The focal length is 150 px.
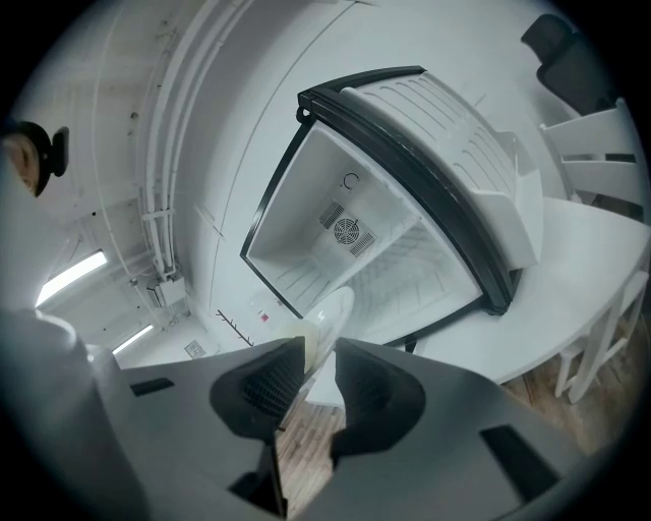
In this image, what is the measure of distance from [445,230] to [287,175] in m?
0.286

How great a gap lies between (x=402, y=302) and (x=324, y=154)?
0.408m

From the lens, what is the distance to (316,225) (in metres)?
0.511

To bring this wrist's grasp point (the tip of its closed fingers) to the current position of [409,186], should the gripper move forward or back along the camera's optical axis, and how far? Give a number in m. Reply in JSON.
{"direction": "forward", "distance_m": 0.071}

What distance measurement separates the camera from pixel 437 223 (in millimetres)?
190

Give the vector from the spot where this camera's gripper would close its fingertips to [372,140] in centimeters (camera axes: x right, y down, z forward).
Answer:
(7.1, -20.9, 5.6)

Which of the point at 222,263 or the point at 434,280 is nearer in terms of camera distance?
the point at 434,280

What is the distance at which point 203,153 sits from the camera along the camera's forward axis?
1.160 m

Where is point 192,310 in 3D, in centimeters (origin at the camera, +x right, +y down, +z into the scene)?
(-362.8, 137.6, 342.4)

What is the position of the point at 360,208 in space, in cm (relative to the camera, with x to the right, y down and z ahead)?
(11.1, -15.7, 42.9)

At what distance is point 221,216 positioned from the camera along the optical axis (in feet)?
4.581

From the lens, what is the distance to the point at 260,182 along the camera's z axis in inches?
42.10

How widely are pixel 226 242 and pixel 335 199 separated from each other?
1.529 meters

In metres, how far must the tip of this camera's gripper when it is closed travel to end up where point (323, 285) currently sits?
0.417

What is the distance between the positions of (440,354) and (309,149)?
457mm

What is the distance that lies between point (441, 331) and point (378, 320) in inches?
6.97

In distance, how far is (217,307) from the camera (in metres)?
2.396

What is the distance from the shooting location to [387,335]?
0.328 metres

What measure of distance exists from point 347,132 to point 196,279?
126.49 inches

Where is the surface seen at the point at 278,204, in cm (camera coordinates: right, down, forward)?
(-10.0, -12.9, 32.4)

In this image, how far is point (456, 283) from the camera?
0.258 meters

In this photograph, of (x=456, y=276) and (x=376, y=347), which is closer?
(x=376, y=347)

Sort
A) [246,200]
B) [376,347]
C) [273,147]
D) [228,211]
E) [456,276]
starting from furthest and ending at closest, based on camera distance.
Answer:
[228,211] > [246,200] > [273,147] > [456,276] > [376,347]

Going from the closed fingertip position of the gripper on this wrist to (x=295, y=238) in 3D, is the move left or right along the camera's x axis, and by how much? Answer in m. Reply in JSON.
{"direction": "left", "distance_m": 0.096}

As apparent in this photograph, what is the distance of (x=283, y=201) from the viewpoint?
0.333 meters

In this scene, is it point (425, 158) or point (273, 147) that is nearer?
point (425, 158)

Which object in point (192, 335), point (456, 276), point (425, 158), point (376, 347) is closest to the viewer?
point (376, 347)
